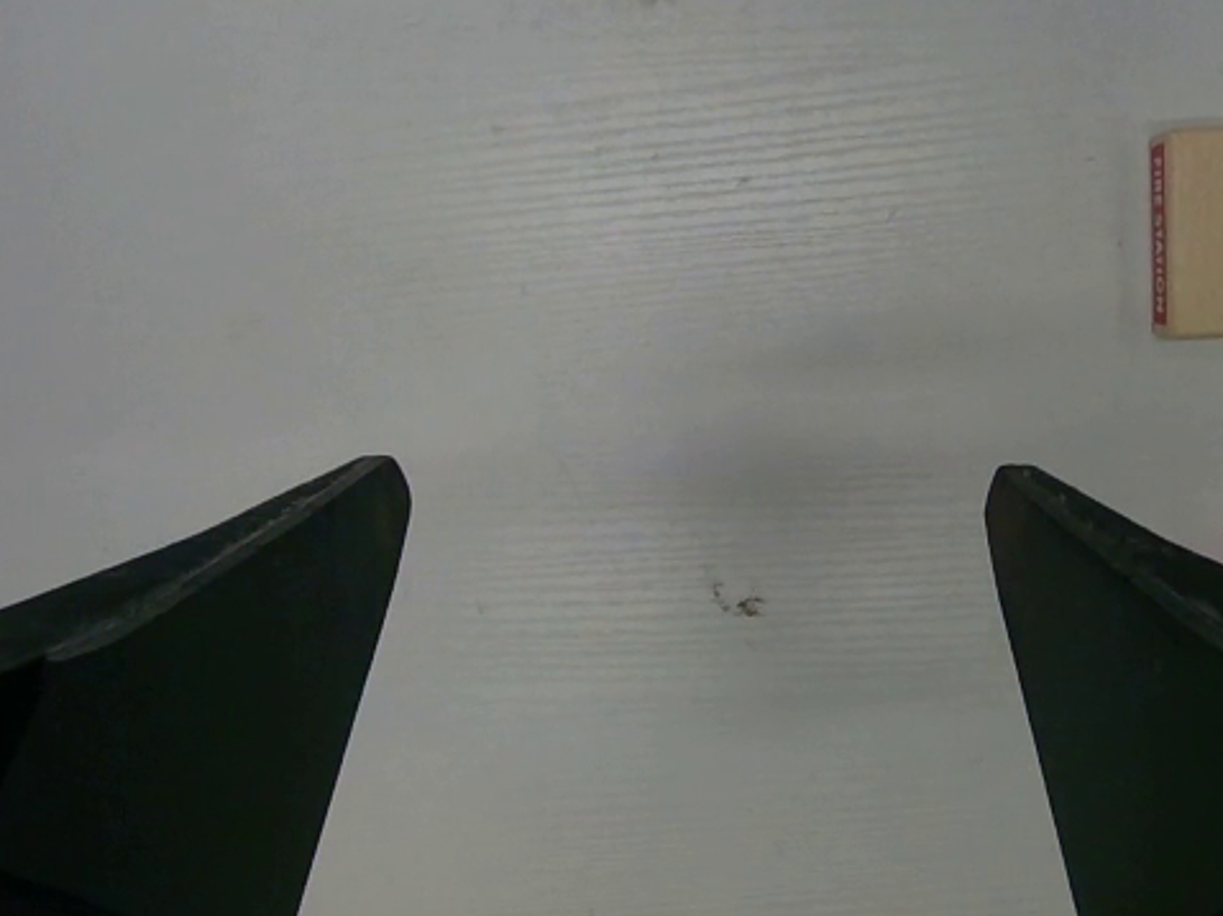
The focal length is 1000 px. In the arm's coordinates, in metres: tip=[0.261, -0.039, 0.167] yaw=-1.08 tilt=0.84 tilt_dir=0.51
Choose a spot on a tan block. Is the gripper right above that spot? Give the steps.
Tan block: pixel (1211, 172)
Going straight down, the gripper lands at: (727, 401)
Error right in the picture: about 0.136 m
Error up in the picture: about 0.066 m
Picture right, in the arm's axes = (cos(yaw), sin(yaw)) = (cos(-1.08), sin(-1.08)) = (0.471, -0.882)
Picture up, in the arm's axes = (-sin(yaw), cos(yaw)) = (0.882, 0.471)
Move = error right * picture right + error up * picture up = 0.136 * (0.471, -0.882) + 0.066 * (0.882, 0.471) = (0.122, -0.089) m
Goal = tip + move = (0.261, -0.039) + (0.122, -0.089) = (0.383, -0.128) m
Length of the move = sqrt(0.122^2 + (-0.089)^2) = 0.151 m
Lined up (within 0.02 m)? 0.151 >= 0.02, so no
